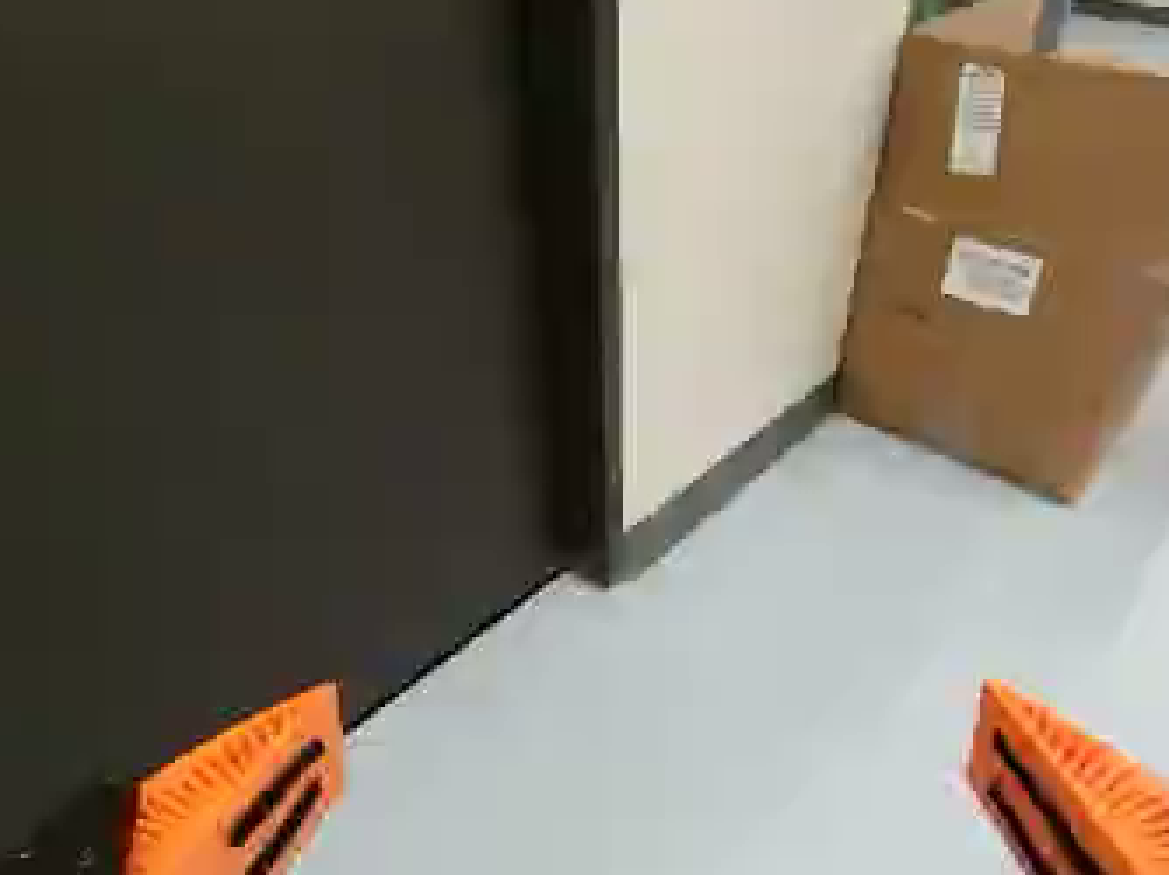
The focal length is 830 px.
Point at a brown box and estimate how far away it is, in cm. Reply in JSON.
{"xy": [1051, 253], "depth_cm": 130.6}
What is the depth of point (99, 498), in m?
0.724
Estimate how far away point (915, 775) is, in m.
1.047
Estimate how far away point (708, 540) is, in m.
1.375
